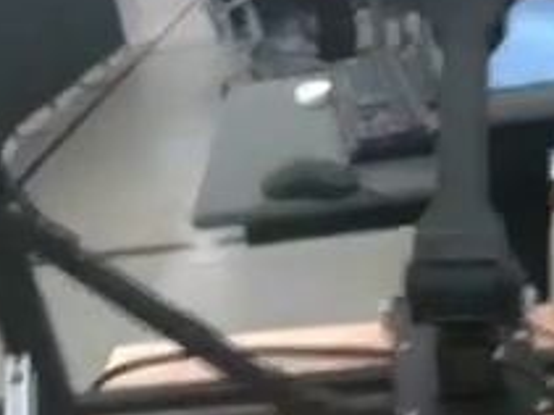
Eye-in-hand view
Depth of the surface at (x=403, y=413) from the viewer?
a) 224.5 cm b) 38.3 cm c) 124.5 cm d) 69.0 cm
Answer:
d)
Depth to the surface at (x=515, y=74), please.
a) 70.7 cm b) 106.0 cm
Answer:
b)
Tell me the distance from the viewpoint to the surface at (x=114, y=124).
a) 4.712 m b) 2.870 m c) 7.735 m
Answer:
a)
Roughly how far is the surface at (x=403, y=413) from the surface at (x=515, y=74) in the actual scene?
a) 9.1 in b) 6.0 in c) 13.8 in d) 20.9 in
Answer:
d)
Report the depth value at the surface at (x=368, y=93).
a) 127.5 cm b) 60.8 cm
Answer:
a)
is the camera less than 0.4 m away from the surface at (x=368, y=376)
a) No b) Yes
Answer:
a)
